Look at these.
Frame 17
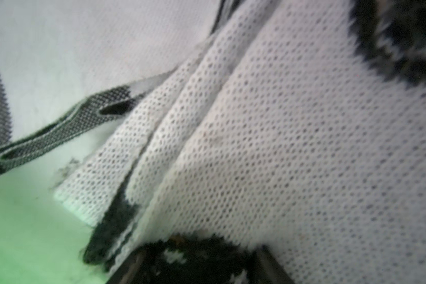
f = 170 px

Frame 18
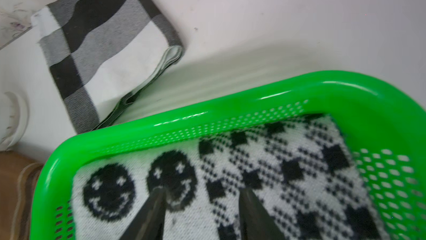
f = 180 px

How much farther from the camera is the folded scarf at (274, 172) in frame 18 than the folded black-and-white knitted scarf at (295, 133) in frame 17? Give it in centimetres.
9.7 centimeters
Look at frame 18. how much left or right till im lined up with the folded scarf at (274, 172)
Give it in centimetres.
7.3 centimeters right
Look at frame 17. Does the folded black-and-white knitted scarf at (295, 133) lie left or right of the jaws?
right
